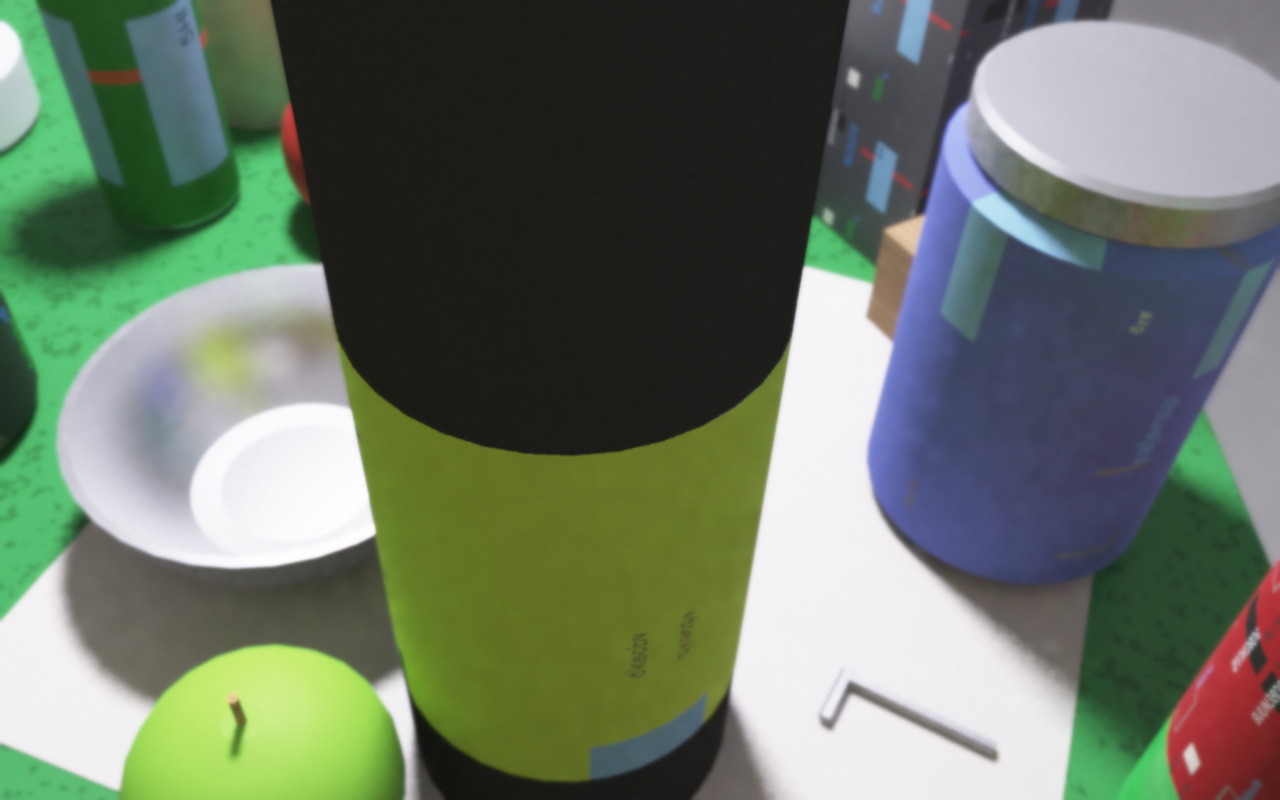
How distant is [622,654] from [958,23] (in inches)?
9.94

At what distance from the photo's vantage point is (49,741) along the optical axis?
0.329 metres

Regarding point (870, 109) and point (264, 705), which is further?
point (870, 109)

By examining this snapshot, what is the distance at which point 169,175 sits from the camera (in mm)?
460

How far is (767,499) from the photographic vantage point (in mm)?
397

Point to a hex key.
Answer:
(900,705)

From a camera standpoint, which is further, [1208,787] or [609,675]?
[1208,787]

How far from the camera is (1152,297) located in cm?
28.6

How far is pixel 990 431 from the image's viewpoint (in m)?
0.332

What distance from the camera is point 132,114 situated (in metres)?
0.439

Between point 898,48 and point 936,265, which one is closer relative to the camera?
point 936,265

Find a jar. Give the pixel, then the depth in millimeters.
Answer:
[1074, 294], 291 millimeters

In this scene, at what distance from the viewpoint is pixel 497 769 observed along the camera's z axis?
0.937ft

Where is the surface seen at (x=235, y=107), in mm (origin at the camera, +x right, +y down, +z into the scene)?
(-175, -127, 525)

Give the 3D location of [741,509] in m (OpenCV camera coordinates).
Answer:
(0.020, 0.022, 0.239)

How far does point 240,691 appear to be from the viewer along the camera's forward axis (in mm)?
275

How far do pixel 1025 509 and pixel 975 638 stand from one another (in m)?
0.045

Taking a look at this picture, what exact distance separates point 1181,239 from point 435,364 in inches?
7.15
